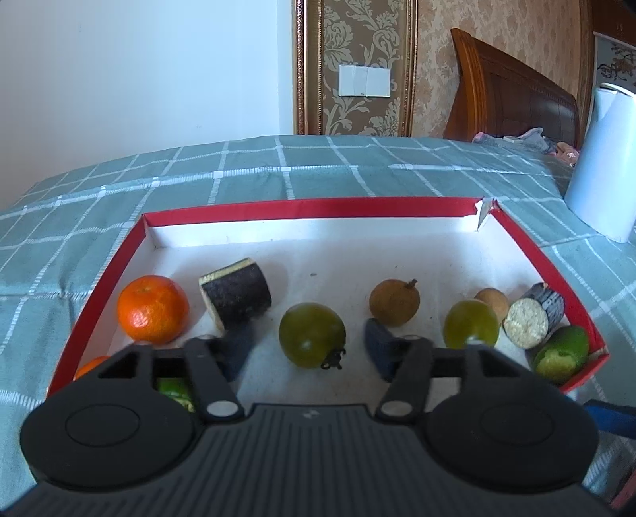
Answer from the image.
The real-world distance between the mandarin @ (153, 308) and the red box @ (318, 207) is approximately 147 mm.
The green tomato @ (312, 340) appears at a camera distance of 133 mm.
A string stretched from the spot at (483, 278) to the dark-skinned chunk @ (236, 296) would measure 186 mm.
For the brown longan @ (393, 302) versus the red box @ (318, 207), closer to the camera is the brown longan.
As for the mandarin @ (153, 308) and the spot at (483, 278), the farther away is the spot at (483, 278).
